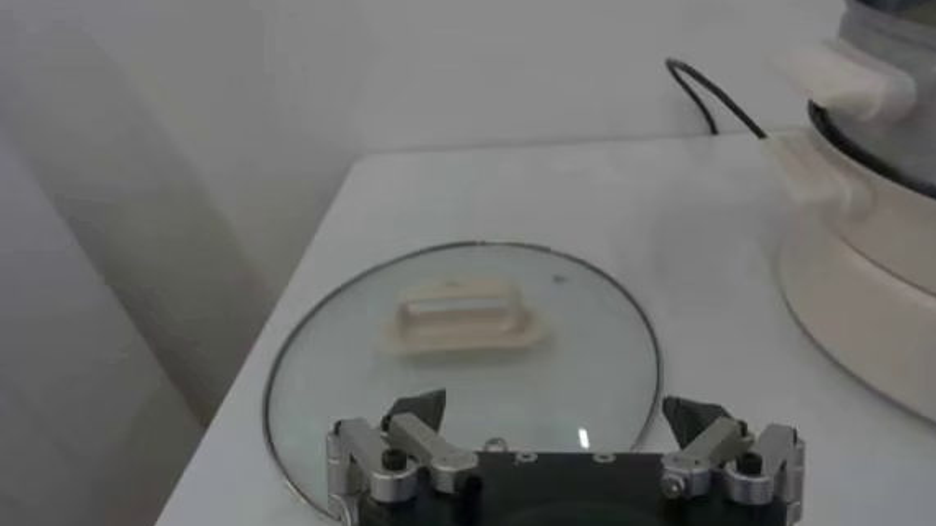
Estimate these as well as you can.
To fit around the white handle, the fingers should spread 5 cm.
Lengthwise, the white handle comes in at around 10 cm.
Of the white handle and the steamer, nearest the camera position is the steamer.
